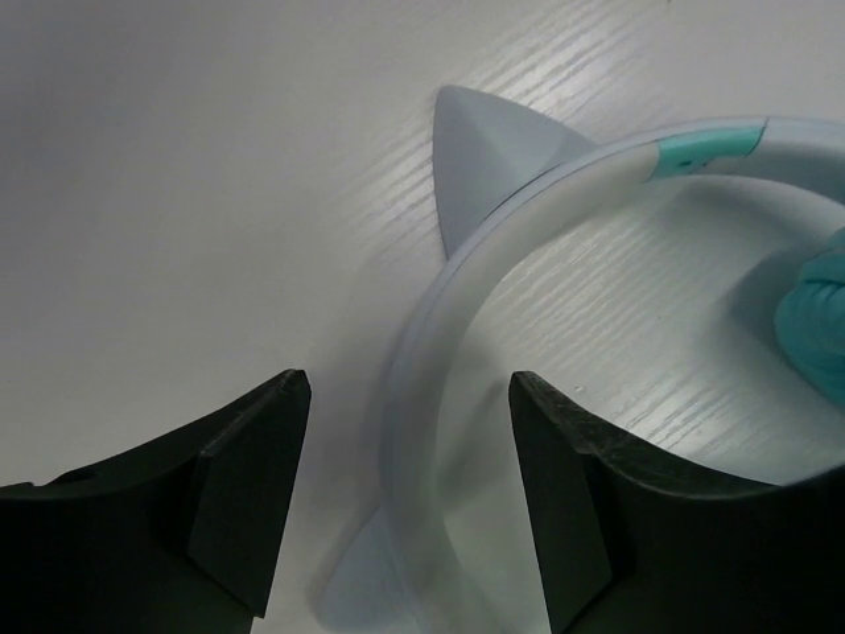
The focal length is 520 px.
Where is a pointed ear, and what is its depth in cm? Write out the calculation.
Location: (494, 144)
Edge pixels: (439, 92), (515, 192)
Size in the image = √((515 - 439)² + (192 - 92)²) = 126 px
Real size ≈ 3.7 cm
Depth = focal length · real size / size in the image = 520 · 3.7 / 126 = 15.3 cm
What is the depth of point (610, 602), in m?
0.074
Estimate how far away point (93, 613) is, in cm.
6.1
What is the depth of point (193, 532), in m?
0.080
